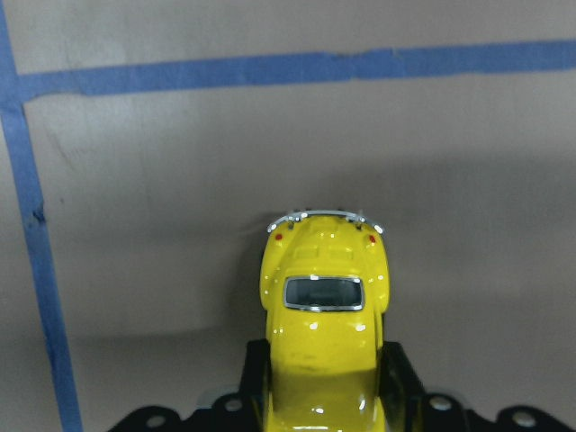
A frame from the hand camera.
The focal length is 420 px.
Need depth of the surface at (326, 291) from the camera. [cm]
13.3
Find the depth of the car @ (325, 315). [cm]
13.1
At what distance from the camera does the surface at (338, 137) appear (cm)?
15.6
